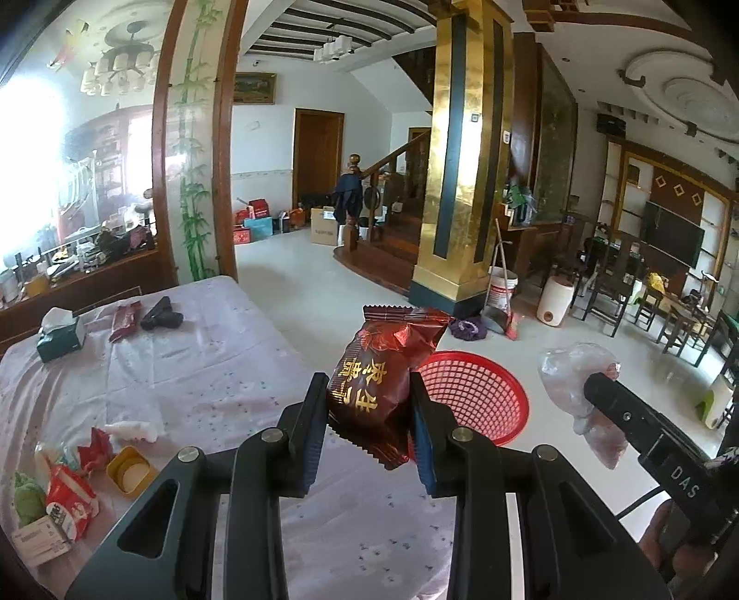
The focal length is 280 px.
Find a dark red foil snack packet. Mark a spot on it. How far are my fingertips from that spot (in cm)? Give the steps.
Where the fingertips would meet: at (367, 380), depth ≈ 13.1 cm
Dark red foil snack packet: at (368, 386), depth ≈ 10.2 cm
Ahead = object depth − fingertip depth = 10.2 − 13.1 = -2.9 cm
Right of the fingertips ≈ 0.0 cm
Down from the fingertips ≈ -0.5 cm
Straight-line distance = √(ahead² + right² + down²) = √((-2.9)² + 0.0² + (-0.5)²) = 2.9 cm
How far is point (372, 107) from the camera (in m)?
4.57
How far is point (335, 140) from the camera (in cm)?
449.5
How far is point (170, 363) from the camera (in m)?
0.43
